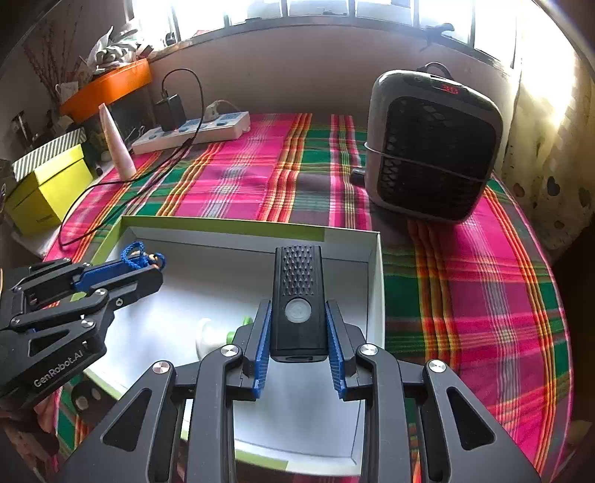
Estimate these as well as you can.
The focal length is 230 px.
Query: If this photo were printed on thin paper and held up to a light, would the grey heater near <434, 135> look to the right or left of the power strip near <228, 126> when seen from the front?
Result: right
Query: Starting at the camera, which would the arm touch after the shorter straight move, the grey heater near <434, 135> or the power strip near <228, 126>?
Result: the grey heater
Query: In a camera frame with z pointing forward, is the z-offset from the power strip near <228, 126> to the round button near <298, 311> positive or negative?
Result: negative
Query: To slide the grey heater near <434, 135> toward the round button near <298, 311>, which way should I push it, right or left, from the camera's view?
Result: left
